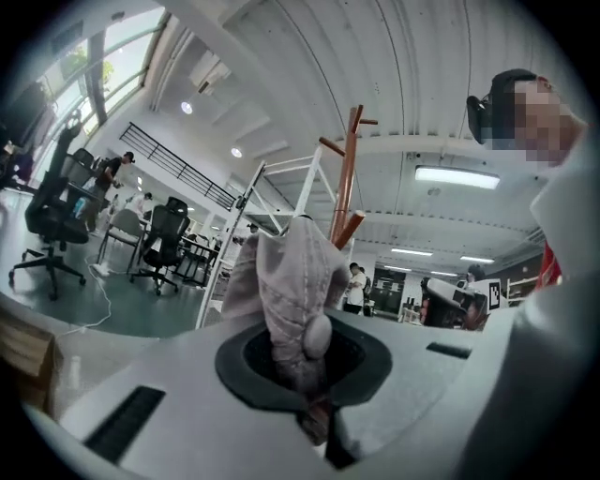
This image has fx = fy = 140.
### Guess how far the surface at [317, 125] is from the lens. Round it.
1.6 metres

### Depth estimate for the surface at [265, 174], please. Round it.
1.2 metres

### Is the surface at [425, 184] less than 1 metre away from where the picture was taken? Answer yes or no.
no

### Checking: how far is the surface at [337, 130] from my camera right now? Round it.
1.6 metres

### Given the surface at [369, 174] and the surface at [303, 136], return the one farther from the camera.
the surface at [369, 174]

